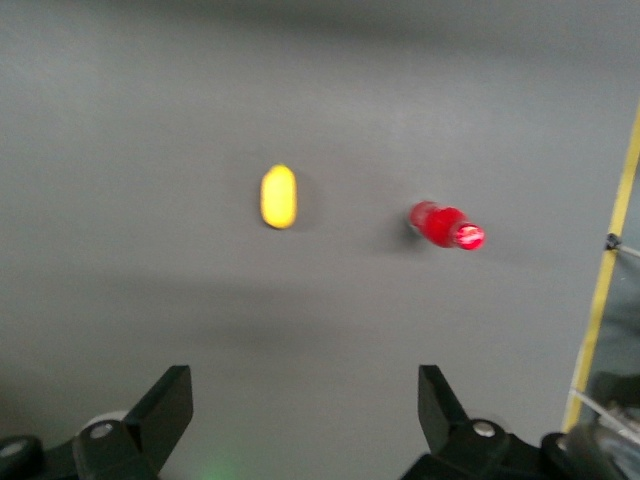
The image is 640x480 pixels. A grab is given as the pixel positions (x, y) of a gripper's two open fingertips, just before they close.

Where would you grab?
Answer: [[257, 197], [302, 197]]

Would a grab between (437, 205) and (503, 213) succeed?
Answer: No

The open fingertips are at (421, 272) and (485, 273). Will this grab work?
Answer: No

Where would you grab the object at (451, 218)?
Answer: [[453, 259], [456, 205]]

